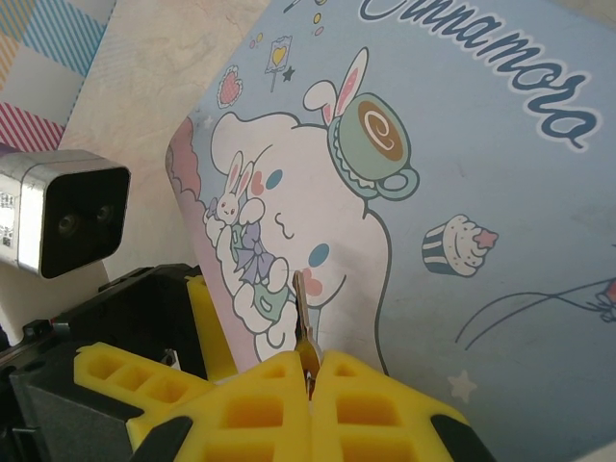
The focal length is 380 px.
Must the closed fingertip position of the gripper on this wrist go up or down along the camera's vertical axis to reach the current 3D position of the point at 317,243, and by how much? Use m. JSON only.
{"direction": "up", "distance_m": 0.032}

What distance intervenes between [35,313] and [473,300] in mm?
162

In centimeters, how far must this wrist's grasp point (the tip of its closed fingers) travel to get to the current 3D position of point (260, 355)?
2.7

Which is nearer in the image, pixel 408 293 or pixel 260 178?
pixel 408 293

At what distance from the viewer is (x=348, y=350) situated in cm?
9.8

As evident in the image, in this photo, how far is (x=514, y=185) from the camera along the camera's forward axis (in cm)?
8.1

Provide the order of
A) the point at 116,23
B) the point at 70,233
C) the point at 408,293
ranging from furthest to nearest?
1. the point at 116,23
2. the point at 70,233
3. the point at 408,293

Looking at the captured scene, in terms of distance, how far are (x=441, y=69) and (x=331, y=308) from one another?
0.231ft

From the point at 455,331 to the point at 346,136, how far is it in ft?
0.207

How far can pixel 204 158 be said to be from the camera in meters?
0.160

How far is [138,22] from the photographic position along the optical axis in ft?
1.546

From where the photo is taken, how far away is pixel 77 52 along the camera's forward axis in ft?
1.933

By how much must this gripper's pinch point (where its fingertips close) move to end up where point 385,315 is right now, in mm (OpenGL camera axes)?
(19, 15, -1)

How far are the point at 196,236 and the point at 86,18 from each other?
0.621 m

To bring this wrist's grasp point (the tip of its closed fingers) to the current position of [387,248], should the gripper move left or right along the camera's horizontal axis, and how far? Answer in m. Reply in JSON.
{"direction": "right", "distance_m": 0.020}

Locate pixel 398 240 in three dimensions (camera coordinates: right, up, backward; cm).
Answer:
(2.4, -0.2, -9.5)

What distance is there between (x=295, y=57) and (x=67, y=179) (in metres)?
0.092

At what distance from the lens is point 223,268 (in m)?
0.136

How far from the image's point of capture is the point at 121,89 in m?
0.449

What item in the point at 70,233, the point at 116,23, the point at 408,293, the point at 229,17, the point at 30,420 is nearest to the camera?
the point at 408,293

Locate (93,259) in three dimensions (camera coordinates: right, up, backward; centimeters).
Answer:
(-8.9, -1.2, -16.0)

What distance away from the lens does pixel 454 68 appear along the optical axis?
0.098 m

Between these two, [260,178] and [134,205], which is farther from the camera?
[134,205]

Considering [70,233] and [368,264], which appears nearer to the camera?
[368,264]

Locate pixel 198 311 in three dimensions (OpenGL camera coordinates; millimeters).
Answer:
(-52, -39, -187)

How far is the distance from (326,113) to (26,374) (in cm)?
12.6

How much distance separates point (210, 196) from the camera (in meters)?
0.151
